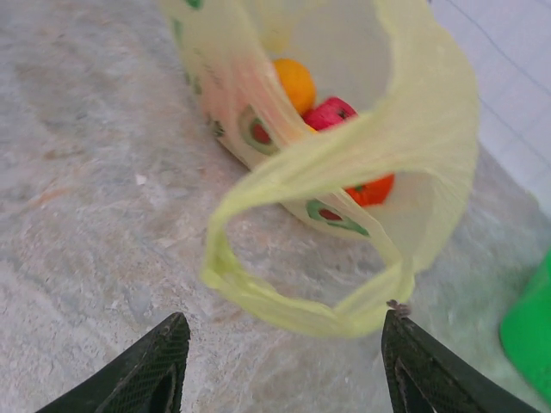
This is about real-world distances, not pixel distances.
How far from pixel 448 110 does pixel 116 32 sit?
410 millimetres

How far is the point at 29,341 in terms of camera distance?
193 millimetres

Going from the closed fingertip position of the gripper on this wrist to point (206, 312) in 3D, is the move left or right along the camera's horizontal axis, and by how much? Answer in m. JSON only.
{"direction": "left", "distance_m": 0.053}

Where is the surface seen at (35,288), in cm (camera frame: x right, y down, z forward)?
(-15.4, 5.2, 21.1)

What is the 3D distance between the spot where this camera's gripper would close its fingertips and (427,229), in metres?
0.130

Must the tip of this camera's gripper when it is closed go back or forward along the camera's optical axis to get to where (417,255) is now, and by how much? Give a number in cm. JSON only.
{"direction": "forward", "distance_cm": 10.0}

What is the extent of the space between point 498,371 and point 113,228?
1.117 feet

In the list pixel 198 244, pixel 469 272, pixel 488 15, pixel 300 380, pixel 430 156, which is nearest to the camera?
pixel 430 156

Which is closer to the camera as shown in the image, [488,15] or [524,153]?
[524,153]

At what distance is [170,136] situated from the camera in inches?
13.12

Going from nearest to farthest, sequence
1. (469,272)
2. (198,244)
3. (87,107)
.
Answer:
(198,244)
(87,107)
(469,272)

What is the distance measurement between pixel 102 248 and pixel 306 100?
0.826 ft

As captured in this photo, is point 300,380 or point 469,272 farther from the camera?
point 469,272

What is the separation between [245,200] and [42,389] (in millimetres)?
167

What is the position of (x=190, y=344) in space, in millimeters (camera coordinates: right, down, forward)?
(-58, 91, 221)

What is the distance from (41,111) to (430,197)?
0.328m

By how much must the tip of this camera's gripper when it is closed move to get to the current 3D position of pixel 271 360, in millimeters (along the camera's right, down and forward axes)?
(-7, 71, 137)

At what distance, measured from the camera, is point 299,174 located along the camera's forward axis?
0.427 feet

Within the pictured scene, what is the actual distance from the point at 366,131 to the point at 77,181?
233mm

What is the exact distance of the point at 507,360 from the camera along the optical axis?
29.8 cm

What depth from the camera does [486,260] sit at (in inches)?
14.83

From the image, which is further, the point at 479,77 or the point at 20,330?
the point at 479,77

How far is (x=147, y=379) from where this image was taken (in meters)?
0.069

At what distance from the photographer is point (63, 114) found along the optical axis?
0.305 metres

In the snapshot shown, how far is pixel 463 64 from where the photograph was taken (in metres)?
0.197

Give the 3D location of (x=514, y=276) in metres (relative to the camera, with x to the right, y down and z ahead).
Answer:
(0.265, 0.078, 0.374)

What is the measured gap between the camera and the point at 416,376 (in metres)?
0.072
